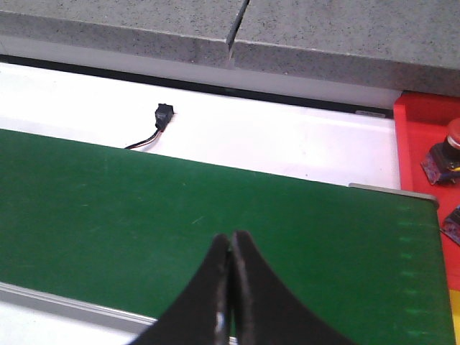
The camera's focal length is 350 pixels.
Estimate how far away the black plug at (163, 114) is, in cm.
48.0
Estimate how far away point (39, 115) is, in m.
0.49
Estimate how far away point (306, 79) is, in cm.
45.8
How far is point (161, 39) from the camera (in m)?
0.45
